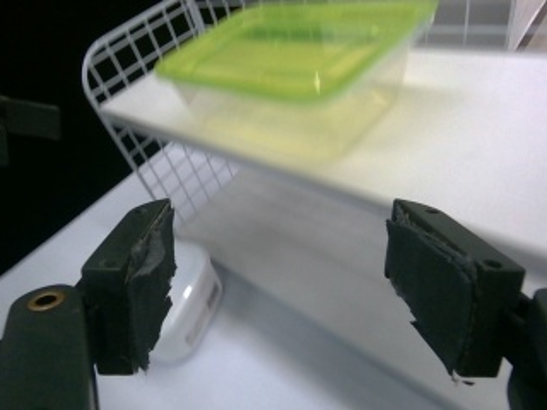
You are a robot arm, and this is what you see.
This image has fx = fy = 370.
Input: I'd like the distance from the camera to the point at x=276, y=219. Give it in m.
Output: 0.451 metres.
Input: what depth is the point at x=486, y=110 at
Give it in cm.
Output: 21.6 centimetres.
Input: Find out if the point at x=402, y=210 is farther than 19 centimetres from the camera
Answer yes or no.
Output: No.
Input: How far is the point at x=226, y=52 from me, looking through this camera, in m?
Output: 0.255 metres.
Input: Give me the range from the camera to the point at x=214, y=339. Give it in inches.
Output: 14.7 inches.
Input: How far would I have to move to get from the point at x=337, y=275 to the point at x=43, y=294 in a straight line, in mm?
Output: 331 millimetres.
